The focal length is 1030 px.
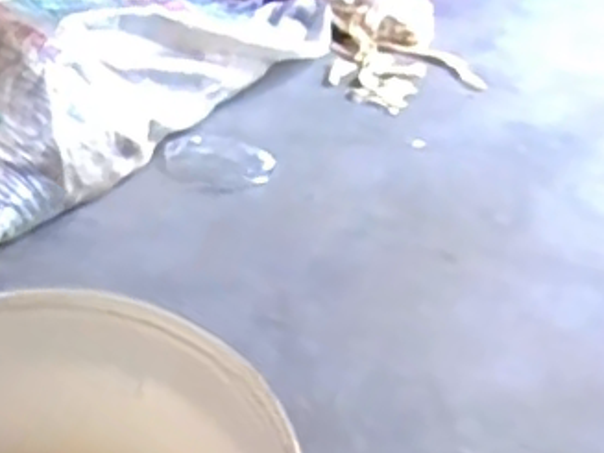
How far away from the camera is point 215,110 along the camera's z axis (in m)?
1.57

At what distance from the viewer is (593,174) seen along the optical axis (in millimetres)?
1625

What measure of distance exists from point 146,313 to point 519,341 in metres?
0.72

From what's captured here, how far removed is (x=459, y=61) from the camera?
1889 millimetres

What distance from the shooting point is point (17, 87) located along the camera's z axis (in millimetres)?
1268

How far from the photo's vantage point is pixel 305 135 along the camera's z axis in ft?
5.23

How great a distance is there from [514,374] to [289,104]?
63.3 centimetres

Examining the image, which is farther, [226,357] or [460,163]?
[460,163]

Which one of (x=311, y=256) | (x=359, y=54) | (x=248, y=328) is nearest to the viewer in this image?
(x=248, y=328)

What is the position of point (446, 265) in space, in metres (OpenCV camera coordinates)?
(0.191, 0.051, 1.392)

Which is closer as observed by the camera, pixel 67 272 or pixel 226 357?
pixel 226 357

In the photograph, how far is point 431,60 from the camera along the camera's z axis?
74.80 inches

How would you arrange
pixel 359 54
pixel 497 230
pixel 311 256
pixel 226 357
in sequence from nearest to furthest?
pixel 226 357, pixel 311 256, pixel 497 230, pixel 359 54

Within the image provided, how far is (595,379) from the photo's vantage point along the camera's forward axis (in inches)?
49.50

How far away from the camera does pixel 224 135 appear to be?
152.6 cm

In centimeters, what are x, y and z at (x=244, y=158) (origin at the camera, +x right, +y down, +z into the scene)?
(-8.3, -10.0, 149.6)

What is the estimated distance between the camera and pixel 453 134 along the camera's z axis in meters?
1.72

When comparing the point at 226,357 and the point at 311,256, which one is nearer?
the point at 226,357

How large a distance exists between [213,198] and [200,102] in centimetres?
19.0

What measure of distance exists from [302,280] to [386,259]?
0.14 meters

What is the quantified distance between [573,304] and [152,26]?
692 mm

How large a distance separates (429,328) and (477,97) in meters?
0.69

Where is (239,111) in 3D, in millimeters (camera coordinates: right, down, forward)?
(-97, -178, 1594)
